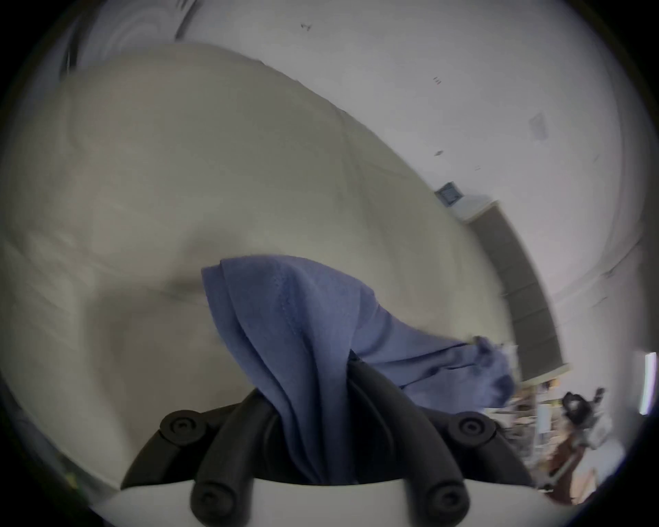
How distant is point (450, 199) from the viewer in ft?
3.749

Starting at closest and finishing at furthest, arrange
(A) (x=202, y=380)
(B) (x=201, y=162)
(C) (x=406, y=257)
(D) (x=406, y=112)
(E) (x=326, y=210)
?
(A) (x=202, y=380), (B) (x=201, y=162), (E) (x=326, y=210), (C) (x=406, y=257), (D) (x=406, y=112)

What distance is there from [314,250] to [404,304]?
0.147 m

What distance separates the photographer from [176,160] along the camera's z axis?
0.461 ft

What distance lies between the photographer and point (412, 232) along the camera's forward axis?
39.0cm

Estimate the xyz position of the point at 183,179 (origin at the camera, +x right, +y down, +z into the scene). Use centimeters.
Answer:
(-13.9, -8.1, 14.0)

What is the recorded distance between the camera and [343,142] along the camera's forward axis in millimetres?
444

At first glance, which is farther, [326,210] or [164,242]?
[326,210]

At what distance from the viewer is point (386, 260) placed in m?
0.273

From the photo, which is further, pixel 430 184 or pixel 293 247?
pixel 430 184

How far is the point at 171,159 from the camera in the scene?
0.448ft

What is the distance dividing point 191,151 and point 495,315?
101.3 cm

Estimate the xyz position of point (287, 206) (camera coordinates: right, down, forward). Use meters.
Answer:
(-0.047, -0.064, 0.206)

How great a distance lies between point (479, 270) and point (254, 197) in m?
0.952

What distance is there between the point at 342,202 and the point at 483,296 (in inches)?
26.83

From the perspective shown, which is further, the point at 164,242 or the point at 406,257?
the point at 406,257

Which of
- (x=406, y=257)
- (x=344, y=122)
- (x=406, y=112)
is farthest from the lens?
(x=406, y=112)

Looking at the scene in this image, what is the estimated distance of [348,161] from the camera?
0.385 meters

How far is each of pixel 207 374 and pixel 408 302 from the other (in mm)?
250

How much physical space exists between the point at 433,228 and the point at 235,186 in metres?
0.541

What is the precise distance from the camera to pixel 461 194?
43.04 inches

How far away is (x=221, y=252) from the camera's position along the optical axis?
14.0 centimetres

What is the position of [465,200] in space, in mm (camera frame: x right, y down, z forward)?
(965, -453, 1120)
